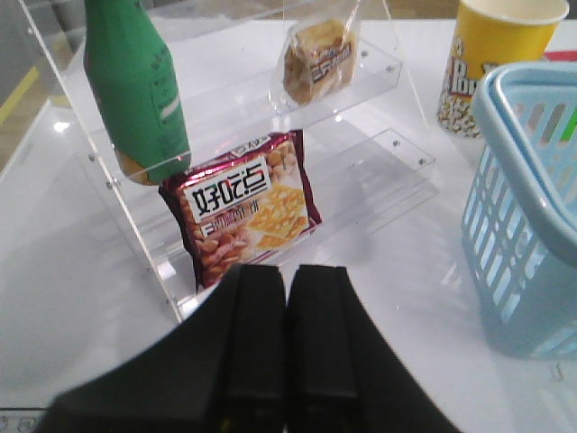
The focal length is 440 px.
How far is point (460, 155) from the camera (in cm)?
58.7
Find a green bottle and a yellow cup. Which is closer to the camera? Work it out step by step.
Green bottle: pixel (129, 68), depth ≈ 32.3 cm
Yellow cup: pixel (498, 32), depth ≈ 49.3 cm
Compare the depths: 32.3 < 49.3
Answer: green bottle
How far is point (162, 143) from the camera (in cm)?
37.6
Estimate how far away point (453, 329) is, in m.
0.416
